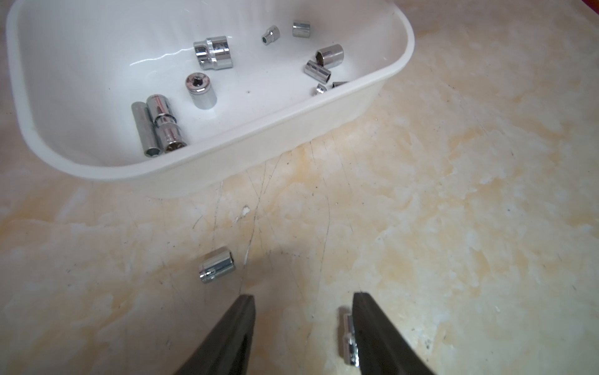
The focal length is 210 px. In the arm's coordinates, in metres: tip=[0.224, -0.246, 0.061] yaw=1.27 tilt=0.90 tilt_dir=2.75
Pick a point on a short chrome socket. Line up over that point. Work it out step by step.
Short chrome socket: at (216, 264)
Spot straight below the gripper: (293, 297)
Error right in the image ≈ -0.052 m
Error up in the image ≈ 0.018 m
Image right, in the arm's axes = (cos(yaw), sin(yaw)) = (cos(1.27), sin(1.27)) = (0.296, 0.955)
Image up, in the arm's axes = (-sin(yaw), cos(yaw)) = (-0.955, 0.296)
Move = error right · image right + error up · image up = -0.052 · (0.296, 0.955) + 0.018 · (-0.955, 0.296) = (-0.033, -0.044) m
New position = tip + move = (0.224, -0.246) + (-0.033, -0.044) = (0.191, -0.290) m
Length of the move = √((-0.033)² + (-0.044)²) = 0.055 m
Lined up already (within 0.02 m)? 0.055 ≥ 0.02, so no
